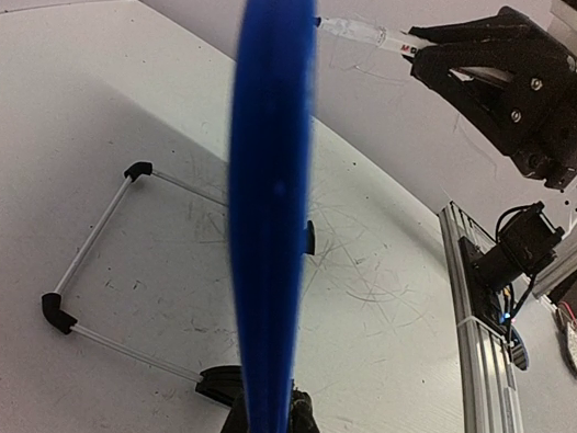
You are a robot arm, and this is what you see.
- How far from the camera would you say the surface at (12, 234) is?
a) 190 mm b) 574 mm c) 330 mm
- a)
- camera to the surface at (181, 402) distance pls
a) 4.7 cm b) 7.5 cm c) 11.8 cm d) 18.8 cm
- d)
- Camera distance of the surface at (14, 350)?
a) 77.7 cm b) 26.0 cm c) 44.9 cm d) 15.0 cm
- d)
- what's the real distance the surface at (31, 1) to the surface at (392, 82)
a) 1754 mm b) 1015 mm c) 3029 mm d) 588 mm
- d)
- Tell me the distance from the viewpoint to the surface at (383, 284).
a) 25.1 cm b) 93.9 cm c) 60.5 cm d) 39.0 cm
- d)
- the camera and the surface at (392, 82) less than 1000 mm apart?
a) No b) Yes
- b)
